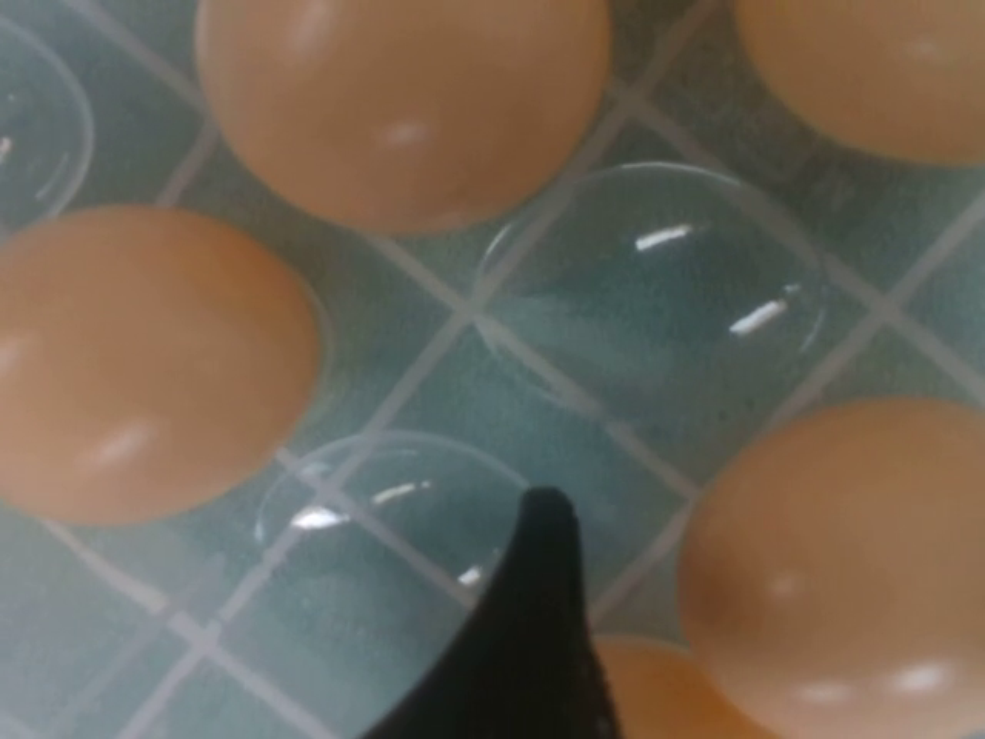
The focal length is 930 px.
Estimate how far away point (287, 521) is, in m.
0.16
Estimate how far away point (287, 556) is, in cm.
16.2
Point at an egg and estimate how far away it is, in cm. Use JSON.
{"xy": [162, 347], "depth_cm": 11.7}
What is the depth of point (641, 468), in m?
0.15
